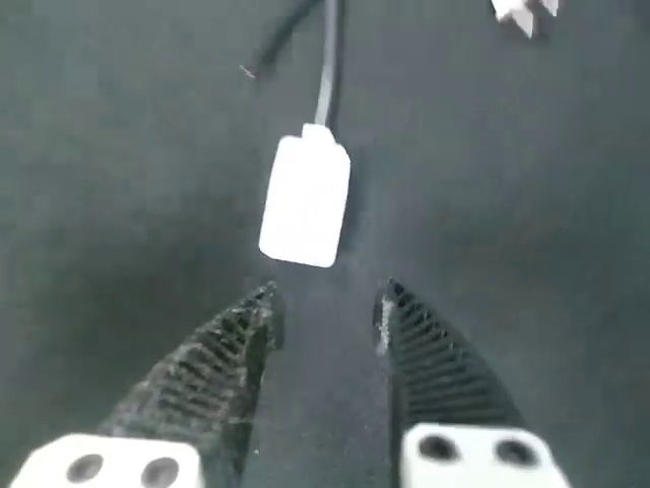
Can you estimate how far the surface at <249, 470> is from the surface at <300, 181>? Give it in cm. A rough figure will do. Best guess: 14cm.
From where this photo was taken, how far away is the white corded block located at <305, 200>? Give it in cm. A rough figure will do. Roughly 19cm from the viewpoint.
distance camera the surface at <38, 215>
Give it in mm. Approximately 207mm.
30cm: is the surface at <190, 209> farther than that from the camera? No
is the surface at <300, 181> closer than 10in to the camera Yes
